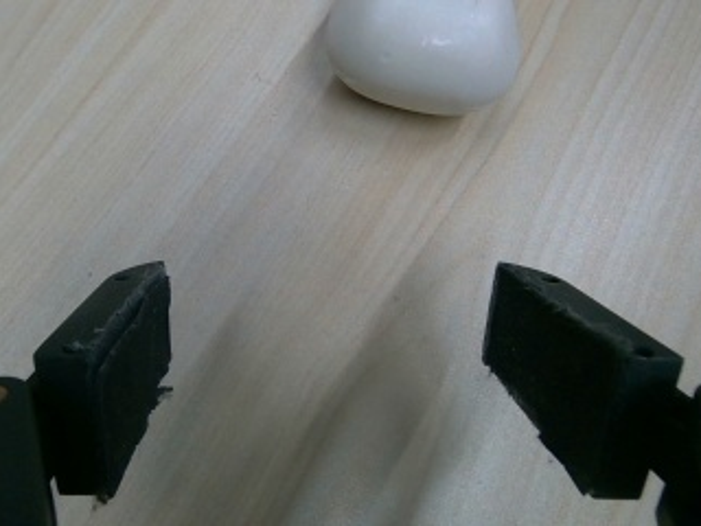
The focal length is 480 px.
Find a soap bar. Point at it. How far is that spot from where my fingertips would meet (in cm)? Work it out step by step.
Where the fingertips would meet: at (327, 294), depth ≈ 11.4 cm
Soap bar: at (423, 49), depth ≈ 11.7 cm
Ahead = object depth - fingertip depth = 11.7 - 11.4 = 0.3 cm
Right of the fingertips ≈ 2.4 cm
Down from the fingertips ≈ -6.0 cm
Distance = √(ahead² + right² + down²) = √(0.3² + 2.4² + (-6.0)²) = 6.5 cm
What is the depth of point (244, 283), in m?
0.131
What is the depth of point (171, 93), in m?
0.145
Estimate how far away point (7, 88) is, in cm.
14.6
